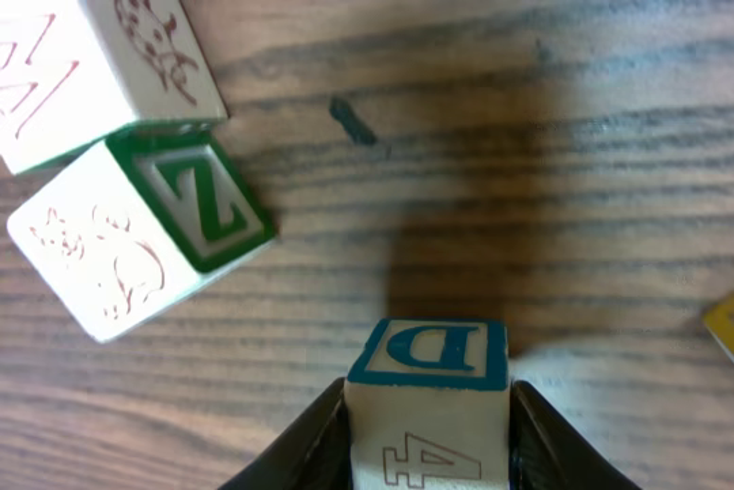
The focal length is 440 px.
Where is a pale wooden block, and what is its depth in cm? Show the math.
Pixel: (143, 223)
Edges: (86, 153), (189, 295)
Span in pixels = sqrt((189 - 86)^2 + (295 - 153)^2) = 175 px
True span ≈ 3.0 cm
Depth = focal length * true span / span in pixels = 440 * 3.0 / 175 = 7.5 cm
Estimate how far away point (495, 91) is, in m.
0.091
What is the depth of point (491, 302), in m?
0.105
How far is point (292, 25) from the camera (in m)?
0.094
